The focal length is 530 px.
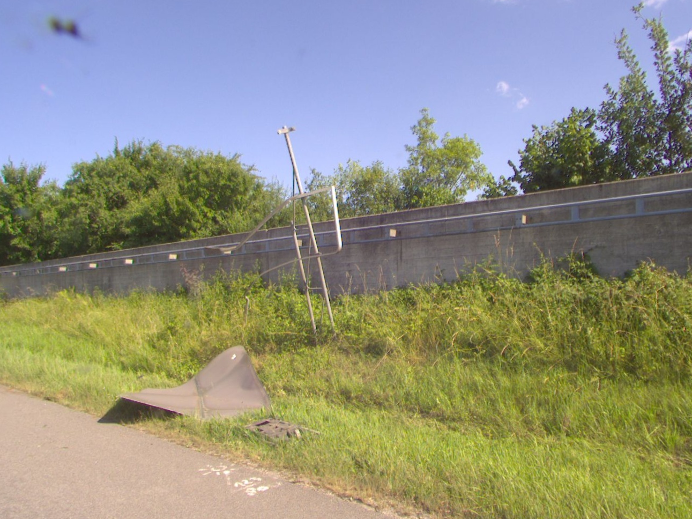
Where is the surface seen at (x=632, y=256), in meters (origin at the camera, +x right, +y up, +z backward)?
(4.00, 0.03, -7.33)

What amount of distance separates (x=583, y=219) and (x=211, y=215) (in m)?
11.7

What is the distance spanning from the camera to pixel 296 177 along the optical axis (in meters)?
8.55

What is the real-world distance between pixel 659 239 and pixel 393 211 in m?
5.43

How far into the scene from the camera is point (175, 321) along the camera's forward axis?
1153 centimetres

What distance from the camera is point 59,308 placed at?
17406mm

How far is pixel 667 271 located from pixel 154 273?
43.5 feet

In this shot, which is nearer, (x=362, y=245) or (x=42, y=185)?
(x=362, y=245)

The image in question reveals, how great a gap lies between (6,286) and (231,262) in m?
16.8

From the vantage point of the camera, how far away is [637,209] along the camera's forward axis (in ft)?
24.0

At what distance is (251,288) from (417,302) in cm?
325

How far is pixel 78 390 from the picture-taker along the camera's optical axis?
7.69m

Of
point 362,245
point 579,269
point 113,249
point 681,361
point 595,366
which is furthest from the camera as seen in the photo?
point 113,249

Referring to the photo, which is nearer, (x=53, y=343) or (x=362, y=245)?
(x=362, y=245)

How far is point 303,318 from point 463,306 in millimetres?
3129

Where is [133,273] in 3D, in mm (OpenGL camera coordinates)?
(-6676, -426, -16545)

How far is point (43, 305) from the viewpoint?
1859 cm

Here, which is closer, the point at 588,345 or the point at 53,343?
the point at 588,345

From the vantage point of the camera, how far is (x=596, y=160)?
9.53 meters

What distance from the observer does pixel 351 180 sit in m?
12.1

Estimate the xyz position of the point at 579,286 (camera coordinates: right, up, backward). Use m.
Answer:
(3.37, -0.37, -7.56)

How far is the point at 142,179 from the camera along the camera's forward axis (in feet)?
66.1

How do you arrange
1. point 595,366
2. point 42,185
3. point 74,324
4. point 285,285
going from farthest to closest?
1. point 42,185
2. point 74,324
3. point 285,285
4. point 595,366
